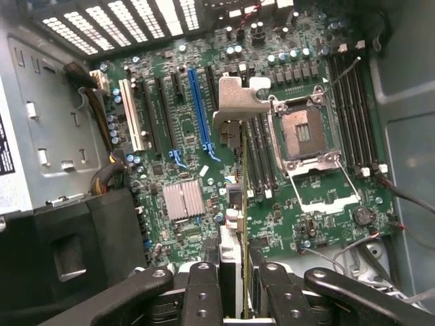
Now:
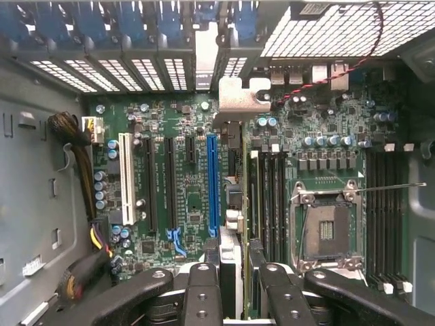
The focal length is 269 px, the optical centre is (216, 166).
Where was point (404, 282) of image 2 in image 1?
[380, 165]
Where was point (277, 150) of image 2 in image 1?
[244, 68]
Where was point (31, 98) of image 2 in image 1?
[49, 51]
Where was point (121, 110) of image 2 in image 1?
[119, 65]
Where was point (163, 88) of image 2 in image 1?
[147, 39]
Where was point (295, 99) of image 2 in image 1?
[253, 25]
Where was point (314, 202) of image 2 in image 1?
[287, 110]
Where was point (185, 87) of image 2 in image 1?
[162, 34]
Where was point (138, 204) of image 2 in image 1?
[142, 133]
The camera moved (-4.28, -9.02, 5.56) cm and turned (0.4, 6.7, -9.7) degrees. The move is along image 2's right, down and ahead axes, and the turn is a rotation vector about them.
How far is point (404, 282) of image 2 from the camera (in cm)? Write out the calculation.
Match in image 1: (380, 165)
Lens distortion: small
With the camera's turn undone = (380, 165) rotated by (-0.4, -6.7, 9.7) degrees = (338, 190)
Parallax in y = 190 - 282 = -92 px
Pixels from centre = 190 - 166 = 24 px
Depth = (focal length × move down - pixels from centre × move ahead) / parallax = (269 × (-9.02) - 24 × 5.56) / (-92) = (-2426.38 - 133.44) / (-92) = -2559.82 / (-92) = 27.8 cm
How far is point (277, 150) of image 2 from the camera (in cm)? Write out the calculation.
Match in image 1: (244, 68)
Lens distortion: small
With the camera's turn undone = (244, 68) rotated by (-0.4, -6.7, 9.7) degrees = (228, 74)
Parallax in y = 74 - 150 = -76 px
Pixels from centre = 74 - 166 = -92 px
Depth = (focal length × move down - pixels from centre × move ahead) / parallax = (269 × (-9.02) - (-92) × 5.56) / (-76) = (-2426.38 - (-511.52)) / (-76) = -1914.86 / (-76) = 25.2 cm
